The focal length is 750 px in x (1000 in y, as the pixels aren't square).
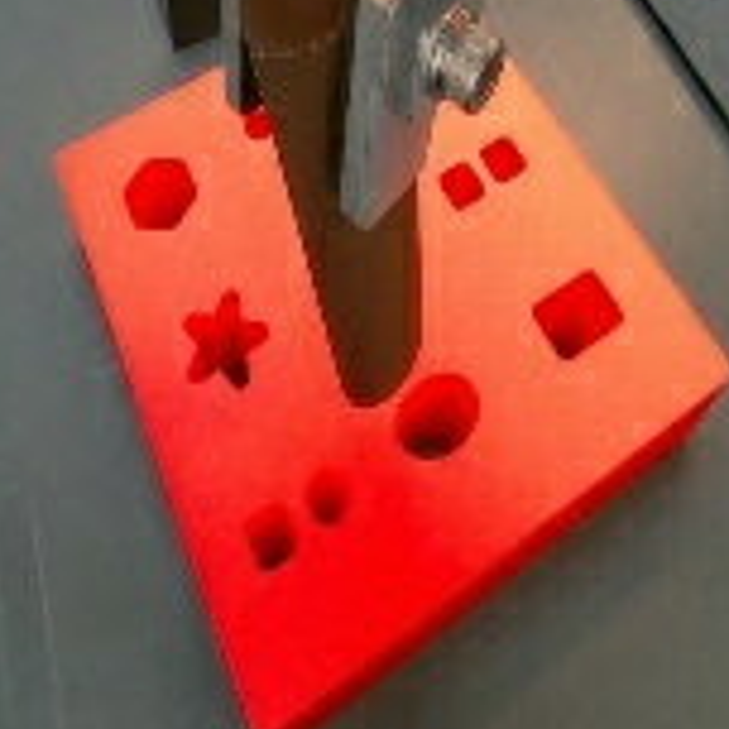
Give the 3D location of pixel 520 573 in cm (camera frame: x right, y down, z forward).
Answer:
(6.7, 6.8, 34.7)

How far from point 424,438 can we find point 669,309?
11.4cm

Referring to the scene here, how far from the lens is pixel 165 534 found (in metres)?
0.339

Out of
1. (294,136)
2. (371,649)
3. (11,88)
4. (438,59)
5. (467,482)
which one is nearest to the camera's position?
(438,59)

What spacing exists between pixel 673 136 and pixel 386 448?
246mm

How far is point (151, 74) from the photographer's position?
0.438 metres

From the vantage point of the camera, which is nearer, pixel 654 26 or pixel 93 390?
pixel 93 390

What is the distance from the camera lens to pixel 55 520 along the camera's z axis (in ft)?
1.106

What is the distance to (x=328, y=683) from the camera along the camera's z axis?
0.277 m

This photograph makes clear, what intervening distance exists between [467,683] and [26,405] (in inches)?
8.88

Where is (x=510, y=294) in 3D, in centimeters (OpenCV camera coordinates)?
(6.3, -2.4, 34.0)

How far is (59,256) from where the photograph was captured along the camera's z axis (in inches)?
15.23

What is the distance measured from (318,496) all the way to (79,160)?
0.560 ft

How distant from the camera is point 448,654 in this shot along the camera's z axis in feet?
1.087

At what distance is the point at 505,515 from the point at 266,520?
9.3cm

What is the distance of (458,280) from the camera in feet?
1.118

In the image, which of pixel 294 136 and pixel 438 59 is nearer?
pixel 438 59

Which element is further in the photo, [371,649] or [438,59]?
[371,649]

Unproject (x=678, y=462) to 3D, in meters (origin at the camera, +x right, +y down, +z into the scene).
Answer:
(0.144, 0.033, 0.371)

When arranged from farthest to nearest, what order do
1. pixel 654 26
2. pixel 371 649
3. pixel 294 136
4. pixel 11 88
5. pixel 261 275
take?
pixel 654 26, pixel 11 88, pixel 261 275, pixel 371 649, pixel 294 136

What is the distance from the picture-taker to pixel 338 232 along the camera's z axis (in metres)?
0.163

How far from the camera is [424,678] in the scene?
0.327m

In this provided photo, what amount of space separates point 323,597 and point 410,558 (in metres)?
0.035
